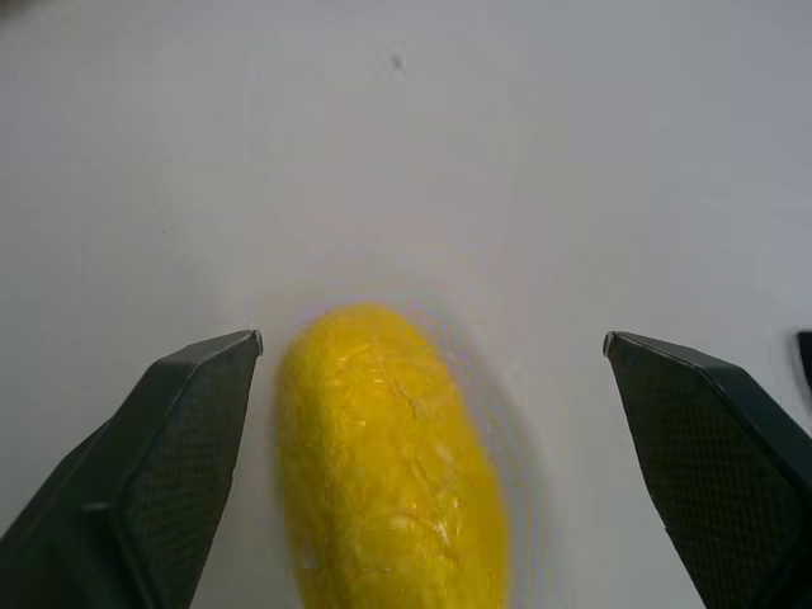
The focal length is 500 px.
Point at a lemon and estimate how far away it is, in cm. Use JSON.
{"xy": [396, 520], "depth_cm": 8.3}
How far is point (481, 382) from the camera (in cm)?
13.1
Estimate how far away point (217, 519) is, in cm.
7.7
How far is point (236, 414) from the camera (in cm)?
8.2
